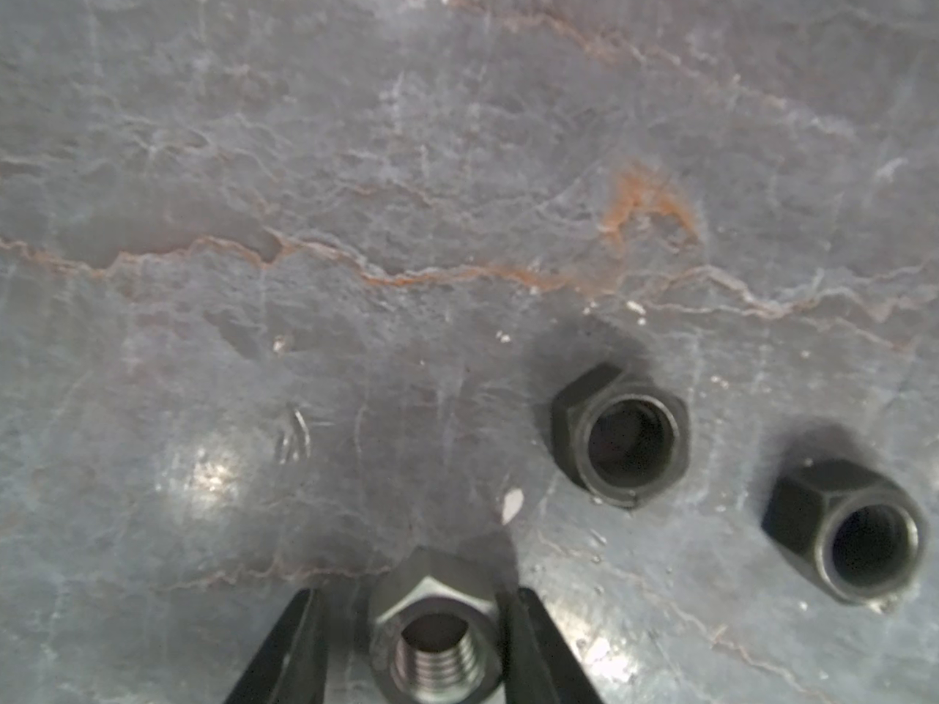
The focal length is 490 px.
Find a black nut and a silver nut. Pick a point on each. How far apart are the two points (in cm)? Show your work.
Black nut: at (617, 422), depth ≈ 9.0 cm
Silver nut: at (436, 645), depth ≈ 9.7 cm
Difference across the image ≈ 5.3 cm
Depth difference = 9.7 - 9.0 = 0.7 cm
Straight-line distance = √(difference across the image² + depth difference²) = √(5.3² + 0.7²) = 5.3 cm
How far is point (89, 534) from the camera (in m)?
0.10
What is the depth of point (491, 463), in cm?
9.6
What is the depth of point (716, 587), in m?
0.10
